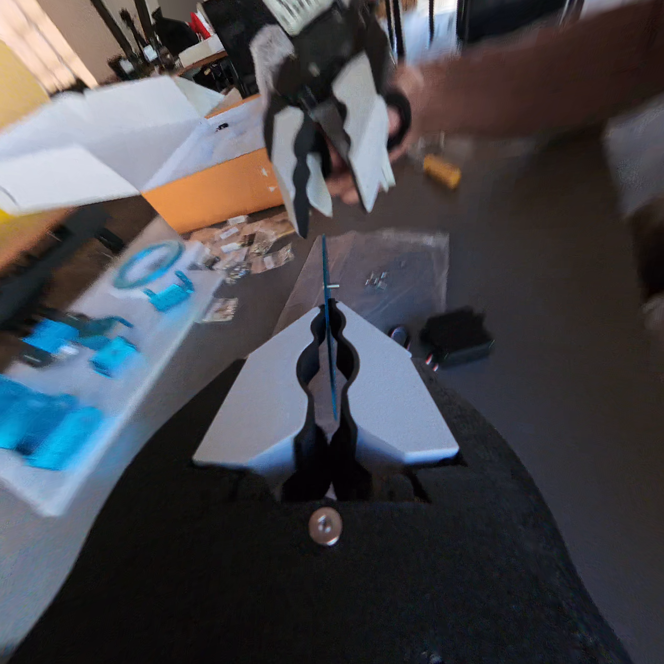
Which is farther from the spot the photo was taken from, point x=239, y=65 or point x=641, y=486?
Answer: Point x=239, y=65.
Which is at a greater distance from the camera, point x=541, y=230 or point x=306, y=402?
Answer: Point x=541, y=230.
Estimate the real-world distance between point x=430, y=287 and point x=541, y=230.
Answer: 12.6 centimetres.
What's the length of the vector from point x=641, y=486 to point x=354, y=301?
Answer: 24.2 centimetres.
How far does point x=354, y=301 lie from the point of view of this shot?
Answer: 30.2 centimetres.
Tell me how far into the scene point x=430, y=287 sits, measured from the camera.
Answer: 28.2 centimetres.
